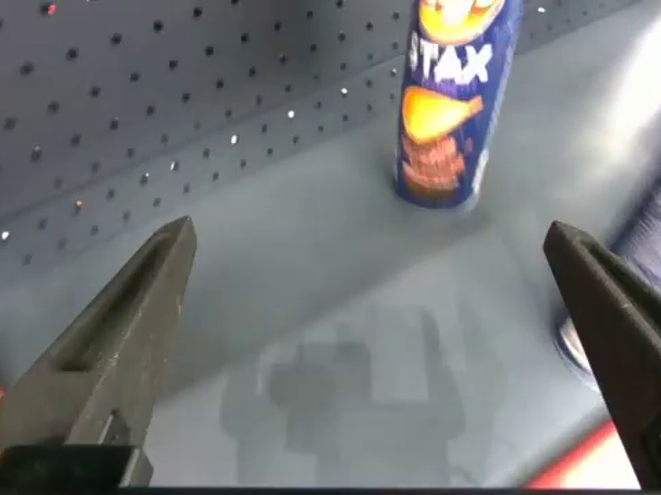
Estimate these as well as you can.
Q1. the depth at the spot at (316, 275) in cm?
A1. 31.9 centimeters

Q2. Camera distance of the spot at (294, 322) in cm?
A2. 29.8 centimeters

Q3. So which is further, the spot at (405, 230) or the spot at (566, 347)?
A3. The spot at (405, 230)

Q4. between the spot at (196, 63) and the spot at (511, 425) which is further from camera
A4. The spot at (196, 63)

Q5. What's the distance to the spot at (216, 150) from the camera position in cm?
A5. 37.1 centimeters

